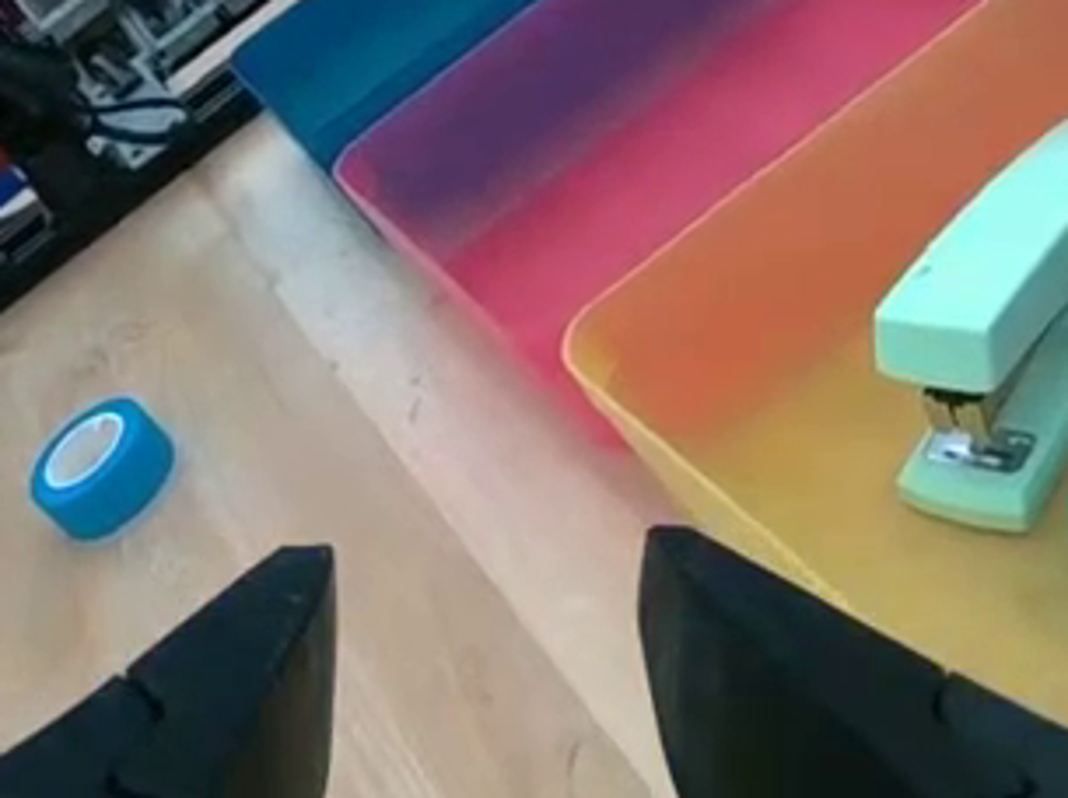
| width of the blue tape at [110, 456] in scene | 0.060 m |
| the blue tape at [110, 456] z-depth | 0.486 m |
| straight-line distance the pale mint green stapler at [1013, 309] to the blue tape at [110, 456] | 0.351 m |
